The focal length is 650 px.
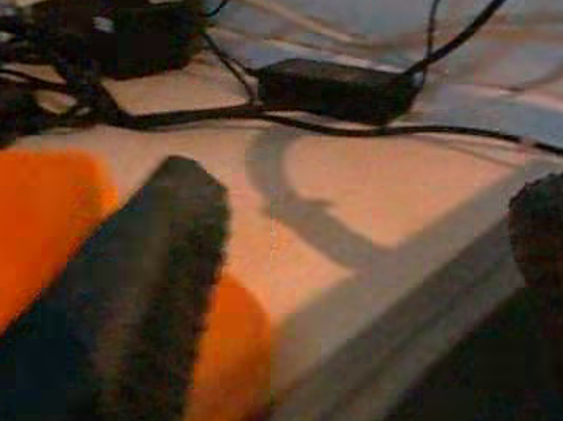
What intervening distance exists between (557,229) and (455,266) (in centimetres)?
25.1

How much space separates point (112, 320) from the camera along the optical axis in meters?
0.068

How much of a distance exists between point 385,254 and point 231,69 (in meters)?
0.322

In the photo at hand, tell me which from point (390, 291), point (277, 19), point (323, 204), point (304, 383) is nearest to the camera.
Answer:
point (304, 383)

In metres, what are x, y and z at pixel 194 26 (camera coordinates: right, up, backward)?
(-0.090, 0.191, -0.654)

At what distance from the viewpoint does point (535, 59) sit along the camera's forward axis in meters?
0.440

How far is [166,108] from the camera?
1.811ft

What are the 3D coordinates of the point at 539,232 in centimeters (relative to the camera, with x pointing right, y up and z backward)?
(3.8, -0.3, -9.0)

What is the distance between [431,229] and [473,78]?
179 mm

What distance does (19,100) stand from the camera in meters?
0.499

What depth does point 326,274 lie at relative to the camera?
1.074 ft

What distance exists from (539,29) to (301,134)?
0.640 feet

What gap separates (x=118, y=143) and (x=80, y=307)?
437 millimetres

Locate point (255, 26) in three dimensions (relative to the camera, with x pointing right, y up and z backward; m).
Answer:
(-0.027, 0.182, -0.618)

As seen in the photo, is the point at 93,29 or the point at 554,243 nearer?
the point at 554,243

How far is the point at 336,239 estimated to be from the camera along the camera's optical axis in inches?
14.07

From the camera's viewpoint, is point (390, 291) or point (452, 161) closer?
point (390, 291)

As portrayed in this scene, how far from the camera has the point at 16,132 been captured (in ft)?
1.614

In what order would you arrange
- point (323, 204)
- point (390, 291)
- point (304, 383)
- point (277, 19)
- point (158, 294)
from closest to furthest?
point (158, 294) < point (304, 383) < point (390, 291) < point (323, 204) < point (277, 19)

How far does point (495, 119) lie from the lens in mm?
470

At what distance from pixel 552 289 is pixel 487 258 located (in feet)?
0.844

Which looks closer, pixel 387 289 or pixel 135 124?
pixel 387 289

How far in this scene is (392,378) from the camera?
26.2cm
